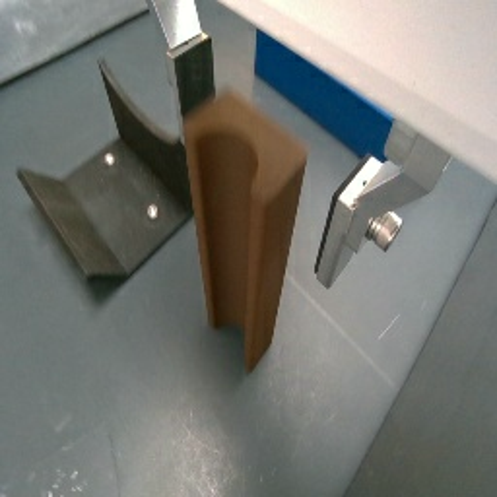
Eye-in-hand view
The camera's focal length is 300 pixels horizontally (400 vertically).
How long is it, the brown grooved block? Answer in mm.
135
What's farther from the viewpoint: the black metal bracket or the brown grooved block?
black metal bracket
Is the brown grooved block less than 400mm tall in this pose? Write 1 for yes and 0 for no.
1
